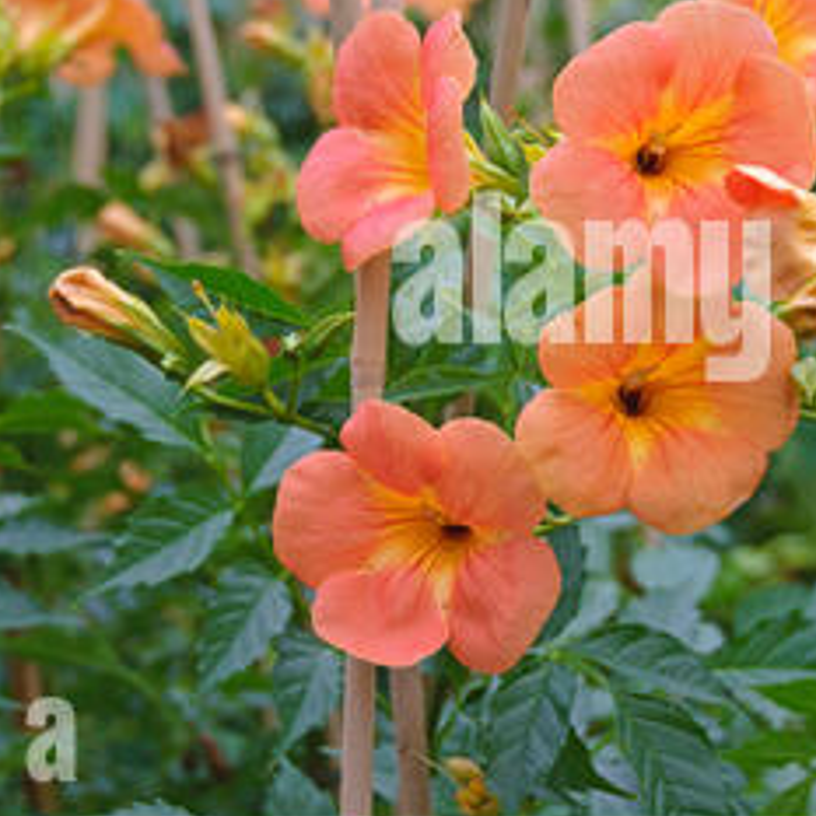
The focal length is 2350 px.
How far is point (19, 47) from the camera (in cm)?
90.8
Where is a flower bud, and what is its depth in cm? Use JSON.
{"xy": [110, 313], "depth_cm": 58.8}
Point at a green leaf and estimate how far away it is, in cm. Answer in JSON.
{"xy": [117, 386], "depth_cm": 68.8}
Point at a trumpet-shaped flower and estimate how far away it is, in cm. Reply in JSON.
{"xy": [670, 131], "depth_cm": 56.1}
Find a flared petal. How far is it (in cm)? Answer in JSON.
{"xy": [502, 604], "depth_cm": 56.3}
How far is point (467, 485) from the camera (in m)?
0.552
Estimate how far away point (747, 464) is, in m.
0.545
